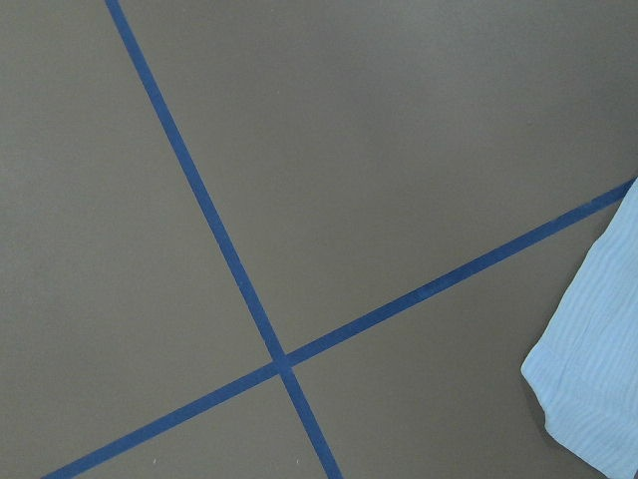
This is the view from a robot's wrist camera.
Question: Find the distance between the point at (516, 123) and the camera. (in mm) Answer in JSON.
Answer: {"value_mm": 369}

Question: Find the distance between the point at (267, 390) and the camera. (in mm) Answer in JSON.
Answer: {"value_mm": 344}

Question: Find the distance between the point at (286, 89) and the camera. (in mm) Answer in JSON.
Answer: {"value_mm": 375}

Question: Find the distance between the point at (407, 422) and the camera. (in mm) Answer in JSON.
Answer: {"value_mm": 340}

Question: Find the distance between the point at (581, 407) and the camera. (in mm) Answer in JSON.
Answer: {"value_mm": 333}

Question: Find the distance between the point at (619, 161) and the camera. (in mm) Answer in JSON.
Answer: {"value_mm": 363}

